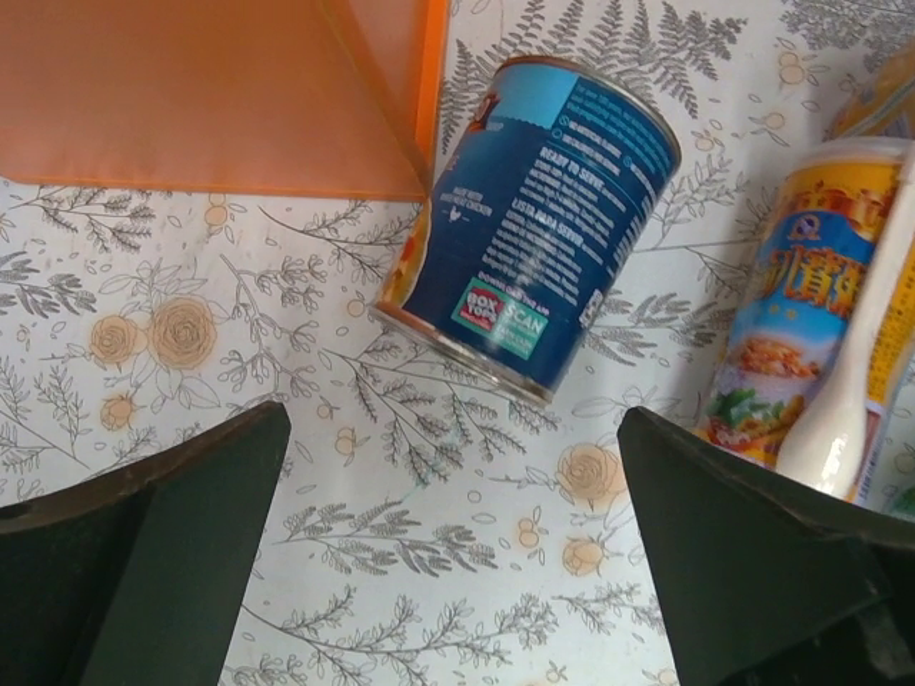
**If the photo were cut vertically halfway between the blue can at (x=529, y=227) and the yellow-orange can at (x=827, y=222), would the blue can at (x=529, y=227) be on the right or left piece?**
left

**Someone named the side of the blue can at (x=529, y=227) that the yellow-orange can at (x=827, y=222) is on and got it right. Which side did they name, left or right?**
right

